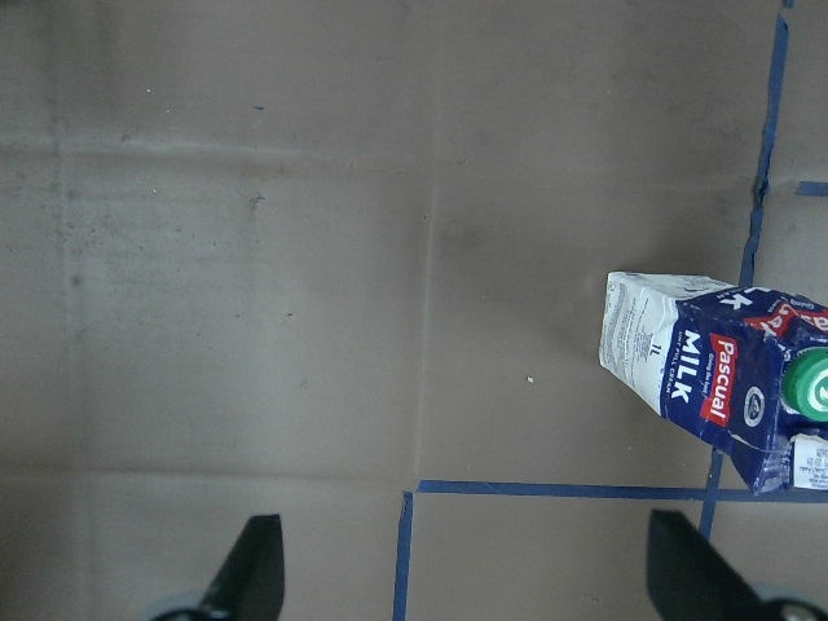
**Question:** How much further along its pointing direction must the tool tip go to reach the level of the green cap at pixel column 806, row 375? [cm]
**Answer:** 9.7 cm.

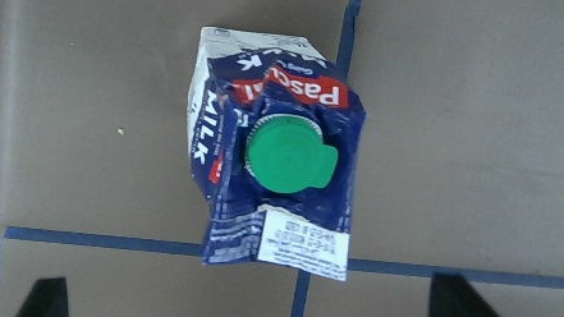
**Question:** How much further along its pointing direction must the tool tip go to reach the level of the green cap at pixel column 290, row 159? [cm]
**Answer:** 8.0 cm.

